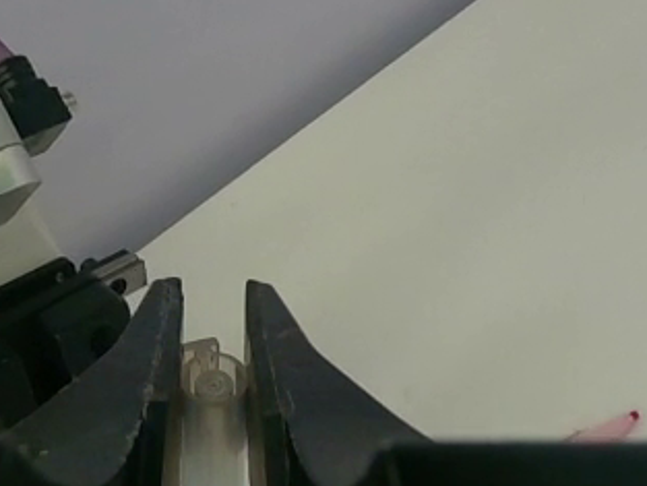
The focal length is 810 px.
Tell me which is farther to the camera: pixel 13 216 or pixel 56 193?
pixel 56 193

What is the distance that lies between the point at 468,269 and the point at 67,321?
50.9 centimetres

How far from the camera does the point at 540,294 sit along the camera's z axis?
2.096 feet

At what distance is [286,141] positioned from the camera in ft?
2.762

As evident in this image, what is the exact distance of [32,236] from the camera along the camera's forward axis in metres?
0.203

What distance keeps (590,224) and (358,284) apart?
18.9 centimetres

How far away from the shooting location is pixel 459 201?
0.719 meters

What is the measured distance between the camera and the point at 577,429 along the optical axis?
56.6cm

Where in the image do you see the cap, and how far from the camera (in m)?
(213, 441), 0.126 m

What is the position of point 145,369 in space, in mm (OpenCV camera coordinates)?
(-22, 15, 99)

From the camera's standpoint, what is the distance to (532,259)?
26.03 inches

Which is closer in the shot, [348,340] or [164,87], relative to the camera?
[348,340]

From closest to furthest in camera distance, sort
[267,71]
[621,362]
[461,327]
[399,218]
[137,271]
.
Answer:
[137,271], [621,362], [461,327], [399,218], [267,71]

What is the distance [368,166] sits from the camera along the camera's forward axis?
2.546ft

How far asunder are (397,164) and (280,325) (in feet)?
2.160

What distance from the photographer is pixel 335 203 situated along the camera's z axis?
0.759 meters

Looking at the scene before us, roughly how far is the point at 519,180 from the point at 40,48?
1.397 ft

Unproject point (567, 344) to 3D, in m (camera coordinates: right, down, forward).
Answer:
(0.172, 0.071, 0.607)
